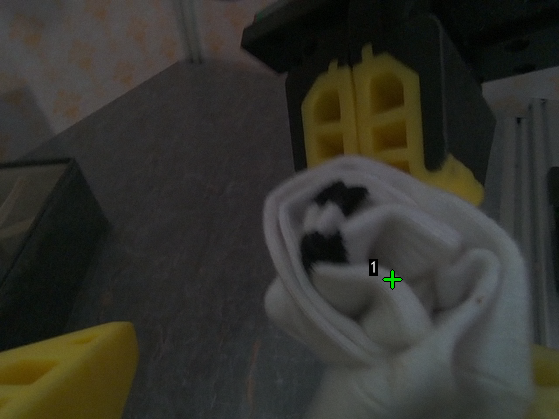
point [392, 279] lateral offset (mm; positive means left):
-22
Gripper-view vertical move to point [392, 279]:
up
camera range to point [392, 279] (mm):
66
